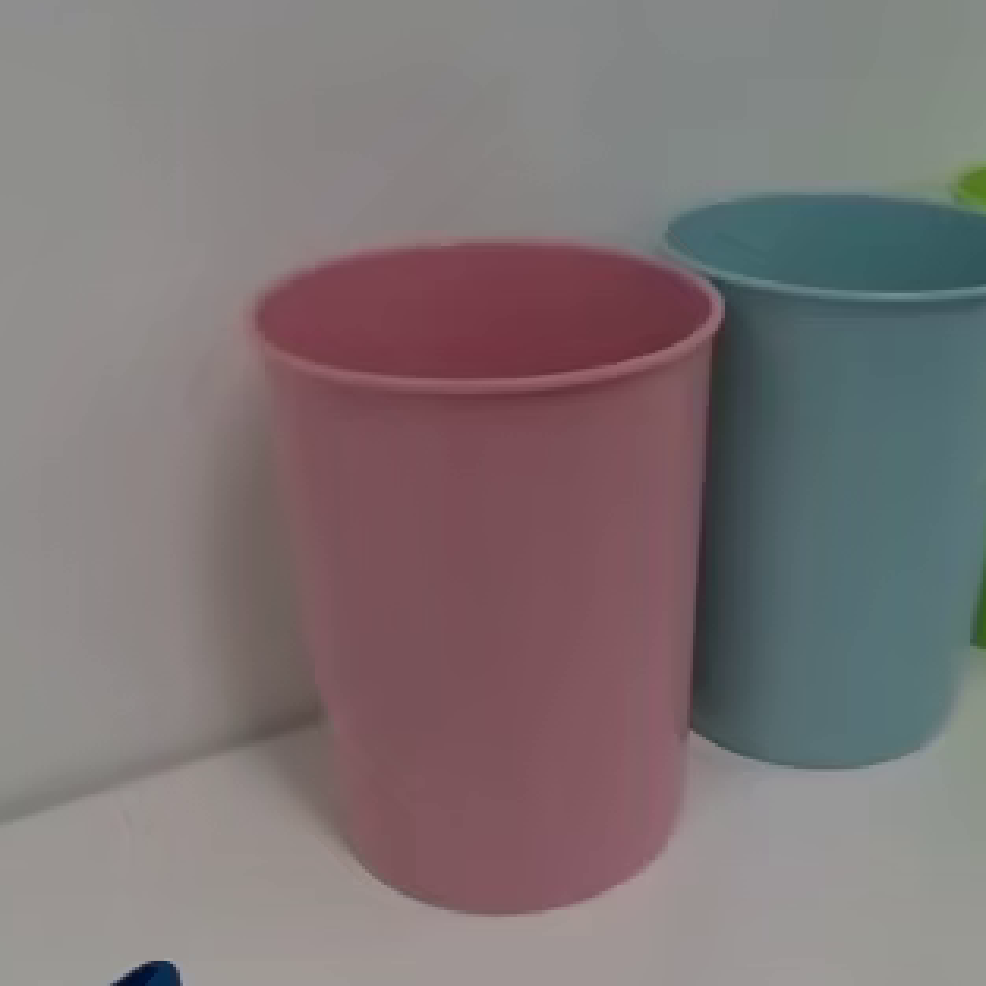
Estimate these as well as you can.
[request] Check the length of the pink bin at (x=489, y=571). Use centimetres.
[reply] 26.6 cm.
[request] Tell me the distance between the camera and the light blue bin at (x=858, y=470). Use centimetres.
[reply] 48.8 cm.
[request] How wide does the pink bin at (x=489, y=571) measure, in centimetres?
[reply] 14.6 cm.
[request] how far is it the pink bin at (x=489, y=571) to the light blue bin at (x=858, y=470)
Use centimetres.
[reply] 16.3 cm.
